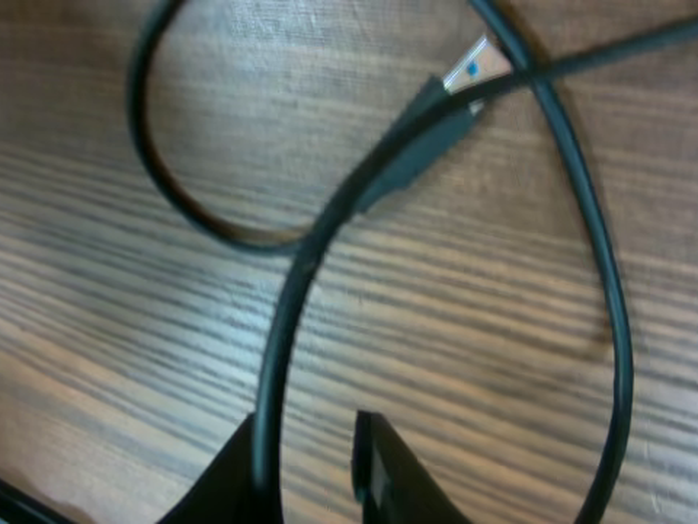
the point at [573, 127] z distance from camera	4 in
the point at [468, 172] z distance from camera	5 in
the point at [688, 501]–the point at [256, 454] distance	5 in
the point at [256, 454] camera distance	3 in
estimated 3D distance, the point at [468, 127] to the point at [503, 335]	2 in
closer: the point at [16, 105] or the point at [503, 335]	The point at [503, 335]
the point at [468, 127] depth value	5 in
